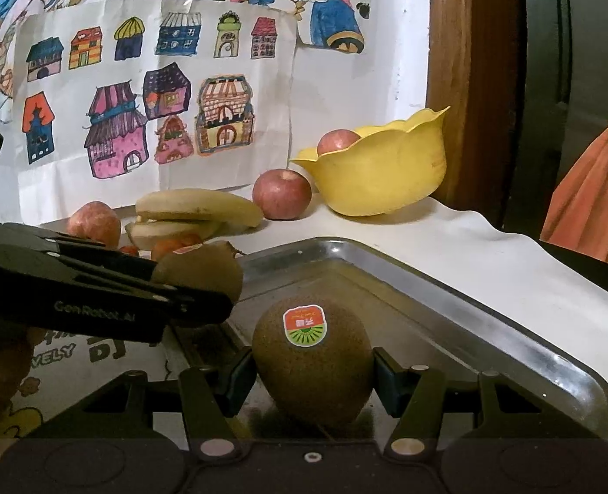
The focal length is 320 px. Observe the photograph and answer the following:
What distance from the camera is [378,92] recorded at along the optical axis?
0.522 m

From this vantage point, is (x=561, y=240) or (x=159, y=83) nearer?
(x=159, y=83)

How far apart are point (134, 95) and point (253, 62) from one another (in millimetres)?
161

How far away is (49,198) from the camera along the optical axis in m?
0.296

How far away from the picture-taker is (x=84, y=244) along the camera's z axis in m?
0.185

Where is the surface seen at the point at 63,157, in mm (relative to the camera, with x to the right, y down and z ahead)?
(-283, -113, 298)

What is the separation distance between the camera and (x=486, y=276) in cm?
29.8

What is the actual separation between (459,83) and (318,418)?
1.716 ft

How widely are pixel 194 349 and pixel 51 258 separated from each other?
0.112 meters

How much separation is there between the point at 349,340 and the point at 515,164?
68.1 centimetres

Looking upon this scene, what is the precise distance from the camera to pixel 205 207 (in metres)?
0.317

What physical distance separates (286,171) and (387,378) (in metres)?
0.343

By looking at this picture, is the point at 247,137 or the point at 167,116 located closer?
the point at 167,116

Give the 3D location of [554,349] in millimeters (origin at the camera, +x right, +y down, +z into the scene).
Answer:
(169, 65, 163)

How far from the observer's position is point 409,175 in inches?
13.56

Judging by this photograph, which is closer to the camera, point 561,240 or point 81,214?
point 81,214

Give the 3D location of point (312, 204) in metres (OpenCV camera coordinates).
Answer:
(0.012, -0.062, 0.471)

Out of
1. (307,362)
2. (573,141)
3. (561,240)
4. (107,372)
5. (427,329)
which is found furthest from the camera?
(561,240)

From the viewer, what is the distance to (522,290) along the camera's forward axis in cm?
27.4

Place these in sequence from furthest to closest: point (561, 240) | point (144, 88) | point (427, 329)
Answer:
point (561, 240) > point (144, 88) > point (427, 329)

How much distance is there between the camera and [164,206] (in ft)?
1.018

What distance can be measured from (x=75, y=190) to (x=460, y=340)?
420mm

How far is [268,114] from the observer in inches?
16.87
